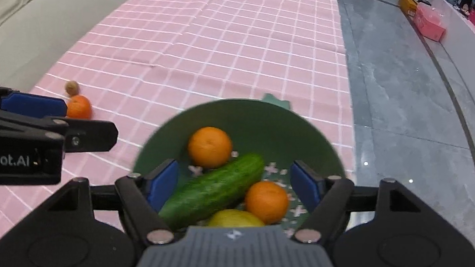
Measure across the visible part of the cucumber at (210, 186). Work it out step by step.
Actual size ≈ 3.8 cm
Opposite edges: (204, 173), (223, 209)
Size in the image = √((223 - 204)² + (209 - 173)²) = 41 px
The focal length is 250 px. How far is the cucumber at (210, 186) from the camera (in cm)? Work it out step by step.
Distance = focal length · actual size / size in the image = 250 · 3.8 / 41 = 23.2 cm
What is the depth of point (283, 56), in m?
0.454
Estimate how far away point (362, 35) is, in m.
1.341
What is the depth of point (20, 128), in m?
0.078
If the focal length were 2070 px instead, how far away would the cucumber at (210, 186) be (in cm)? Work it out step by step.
Distance = focal length · actual size / size in the image = 2070 · 3.8 / 41 = 191.9 cm
